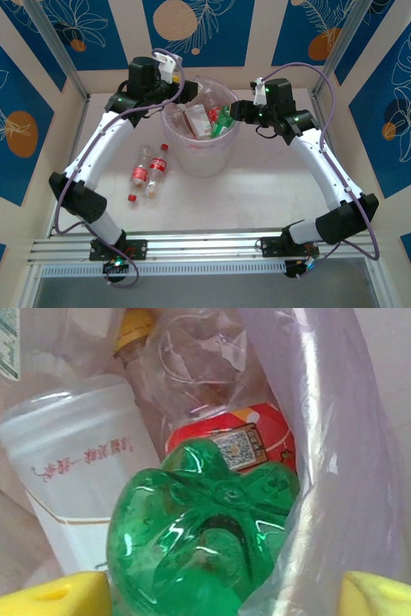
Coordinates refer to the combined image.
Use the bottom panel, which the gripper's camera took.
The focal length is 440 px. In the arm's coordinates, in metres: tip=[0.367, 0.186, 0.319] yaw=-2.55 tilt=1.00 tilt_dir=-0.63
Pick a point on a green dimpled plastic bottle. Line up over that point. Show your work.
Green dimpled plastic bottle: pixel (198, 549)
Spot straight below the gripper: (234, 596)
Gap right in the picture: about -0.015 m
Gap up in the picture: about 0.014 m
Picture right, in the arm's axes = (cos(yaw), sin(yaw)) = (cos(-2.55), sin(-2.55)) = (-0.830, -0.558)
Picture up, in the arm's axes = (-sin(yaw), cos(yaw)) = (0.558, -0.830)
Move = gap right * picture right + gap up * picture up = -0.015 * (-0.830, -0.558) + 0.014 * (0.558, -0.830) = (0.020, -0.003) m
Goal = tip + move = (0.367, 0.186) + (0.020, -0.003) = (0.387, 0.183) m
Distance to move = sqrt(0.020^2 + (-0.003)^2) = 0.02022 m
Lined up before moving (within 0.02 m)? 0.02022 >= 0.02, so no
